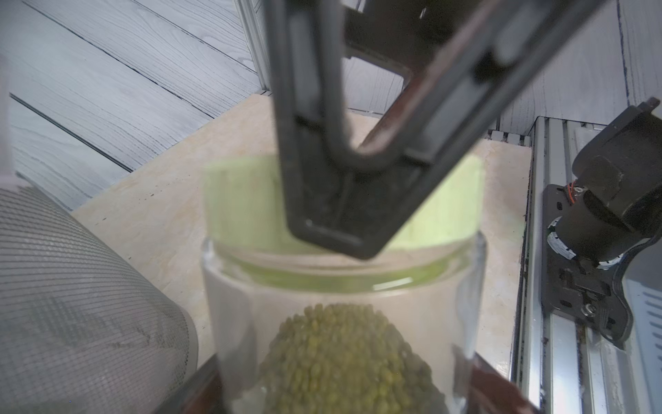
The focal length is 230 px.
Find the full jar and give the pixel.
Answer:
[344, 283]

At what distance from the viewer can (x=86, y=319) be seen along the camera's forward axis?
14.7 cm

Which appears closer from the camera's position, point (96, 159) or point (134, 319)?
point (134, 319)

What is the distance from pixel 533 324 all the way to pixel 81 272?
1.298ft

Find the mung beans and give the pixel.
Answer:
(344, 358)

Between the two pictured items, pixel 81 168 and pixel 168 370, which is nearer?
pixel 168 370

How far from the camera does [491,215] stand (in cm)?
34.1

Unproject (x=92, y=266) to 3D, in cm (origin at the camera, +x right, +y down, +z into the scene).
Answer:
(-17.1, 3.0, 16.0)

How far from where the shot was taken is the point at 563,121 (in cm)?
48.0

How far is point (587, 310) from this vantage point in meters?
0.24

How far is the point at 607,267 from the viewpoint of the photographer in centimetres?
26.2

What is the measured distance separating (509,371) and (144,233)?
1.647 feet

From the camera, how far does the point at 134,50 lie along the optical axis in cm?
44.8

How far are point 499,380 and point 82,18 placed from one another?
671mm

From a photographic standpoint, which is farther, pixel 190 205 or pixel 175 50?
pixel 175 50

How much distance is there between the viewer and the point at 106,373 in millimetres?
153

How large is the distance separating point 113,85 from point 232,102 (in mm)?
251

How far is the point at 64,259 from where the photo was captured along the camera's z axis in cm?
14.2

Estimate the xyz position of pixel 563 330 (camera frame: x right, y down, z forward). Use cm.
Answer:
(23.6, 10.8, 24.2)
